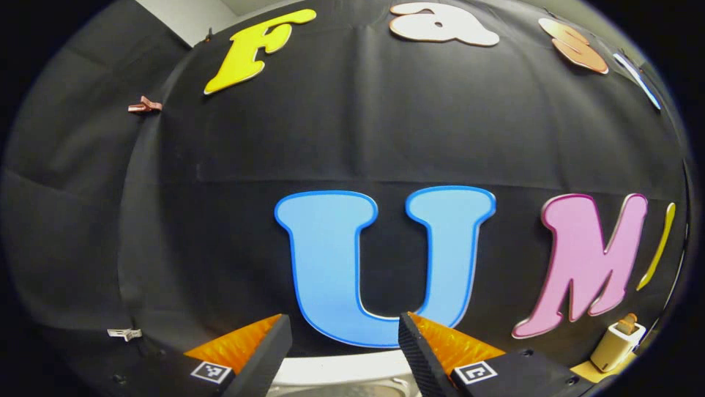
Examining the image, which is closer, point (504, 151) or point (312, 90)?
point (504, 151)

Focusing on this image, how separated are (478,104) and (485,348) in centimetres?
37.3

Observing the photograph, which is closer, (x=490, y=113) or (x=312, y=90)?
(x=490, y=113)

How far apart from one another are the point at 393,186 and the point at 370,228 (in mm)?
77

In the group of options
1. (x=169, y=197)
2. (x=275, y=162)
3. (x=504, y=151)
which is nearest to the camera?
(x=504, y=151)

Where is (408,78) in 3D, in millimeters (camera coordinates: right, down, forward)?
(95, -233, 342)

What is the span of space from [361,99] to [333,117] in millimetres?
57

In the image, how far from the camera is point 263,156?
377 millimetres

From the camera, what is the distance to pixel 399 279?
0.321m

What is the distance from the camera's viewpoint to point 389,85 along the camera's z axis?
34.6cm

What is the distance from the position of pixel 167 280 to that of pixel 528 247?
75.3cm

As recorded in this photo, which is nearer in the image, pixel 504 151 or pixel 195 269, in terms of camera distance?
pixel 504 151

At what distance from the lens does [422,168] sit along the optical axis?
323mm

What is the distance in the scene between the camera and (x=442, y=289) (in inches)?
12.00

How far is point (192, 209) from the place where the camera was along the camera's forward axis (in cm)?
40.9

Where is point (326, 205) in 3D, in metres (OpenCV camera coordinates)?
(-0.039, 0.012, 0.346)

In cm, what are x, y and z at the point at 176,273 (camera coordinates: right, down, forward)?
(-41.9, 19.6, 41.5)

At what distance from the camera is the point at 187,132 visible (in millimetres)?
429

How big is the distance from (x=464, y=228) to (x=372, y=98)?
0.875 feet

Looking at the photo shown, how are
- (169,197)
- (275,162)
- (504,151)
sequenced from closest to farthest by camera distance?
(504,151), (275,162), (169,197)

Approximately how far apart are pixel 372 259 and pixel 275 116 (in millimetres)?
321

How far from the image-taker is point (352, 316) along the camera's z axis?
0.325 m

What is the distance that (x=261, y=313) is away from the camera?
14.63 inches
